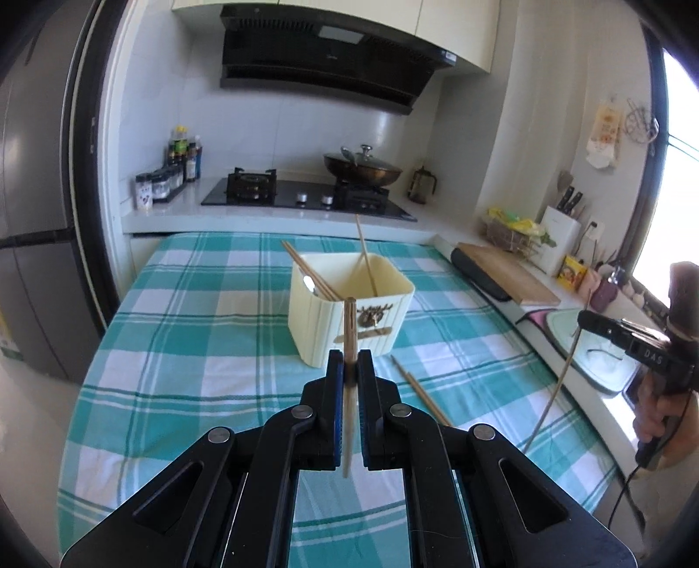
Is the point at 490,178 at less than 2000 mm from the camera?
yes

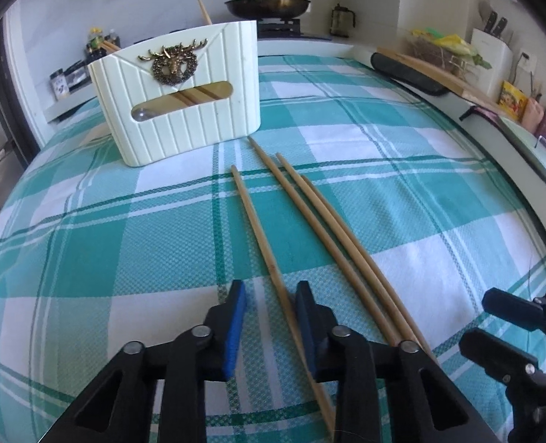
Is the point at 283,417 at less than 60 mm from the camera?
no

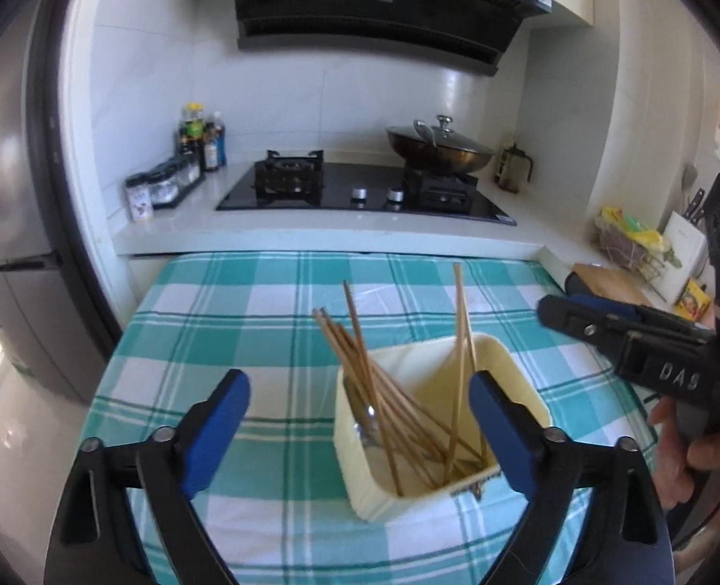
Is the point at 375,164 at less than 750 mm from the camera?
no

